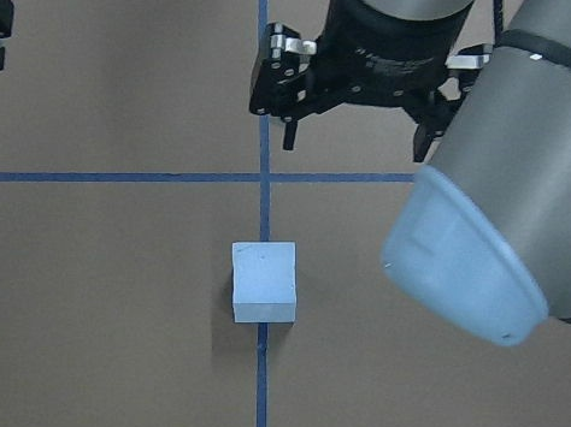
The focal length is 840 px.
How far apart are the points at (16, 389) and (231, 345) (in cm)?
21.3
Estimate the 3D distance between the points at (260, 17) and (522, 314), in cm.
72.1
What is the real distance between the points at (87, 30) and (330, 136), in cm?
30.8
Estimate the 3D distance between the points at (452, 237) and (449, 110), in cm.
24.3
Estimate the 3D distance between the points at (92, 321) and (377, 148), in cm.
35.4
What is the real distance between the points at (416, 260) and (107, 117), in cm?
65.9
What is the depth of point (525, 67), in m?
0.323
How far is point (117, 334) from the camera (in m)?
0.832
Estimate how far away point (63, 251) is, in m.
0.866
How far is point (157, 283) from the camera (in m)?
0.856
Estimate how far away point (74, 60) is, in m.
0.946
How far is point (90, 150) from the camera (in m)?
0.907
